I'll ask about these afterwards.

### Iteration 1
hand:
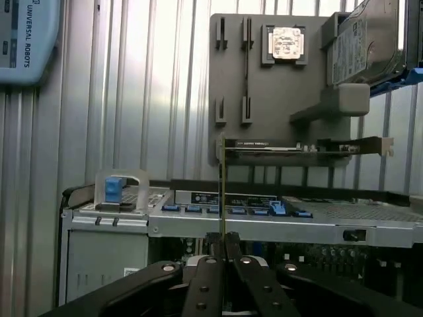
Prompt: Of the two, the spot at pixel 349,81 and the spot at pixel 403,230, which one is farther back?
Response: the spot at pixel 349,81

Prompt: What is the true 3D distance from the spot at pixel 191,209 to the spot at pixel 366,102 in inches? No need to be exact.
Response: 7in

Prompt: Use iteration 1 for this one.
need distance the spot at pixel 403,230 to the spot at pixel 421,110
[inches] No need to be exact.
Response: 10in

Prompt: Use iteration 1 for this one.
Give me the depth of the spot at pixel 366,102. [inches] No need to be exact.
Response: 9in


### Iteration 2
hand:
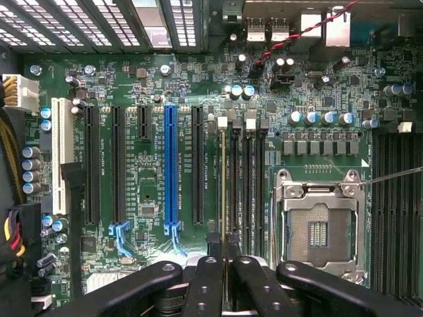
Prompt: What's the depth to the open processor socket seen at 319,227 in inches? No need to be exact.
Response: 8in

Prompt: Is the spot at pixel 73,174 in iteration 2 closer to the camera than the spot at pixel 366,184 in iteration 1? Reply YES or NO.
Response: YES

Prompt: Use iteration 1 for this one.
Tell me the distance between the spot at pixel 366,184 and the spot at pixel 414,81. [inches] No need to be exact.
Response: 8in

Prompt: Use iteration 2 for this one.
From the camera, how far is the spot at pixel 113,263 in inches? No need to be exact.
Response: 8in

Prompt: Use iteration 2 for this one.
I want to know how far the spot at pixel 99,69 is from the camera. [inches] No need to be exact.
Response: 8in

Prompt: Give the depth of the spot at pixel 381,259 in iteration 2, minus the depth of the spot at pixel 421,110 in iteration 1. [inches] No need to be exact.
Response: -7in

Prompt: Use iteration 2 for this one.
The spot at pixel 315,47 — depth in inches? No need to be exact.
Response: 8in

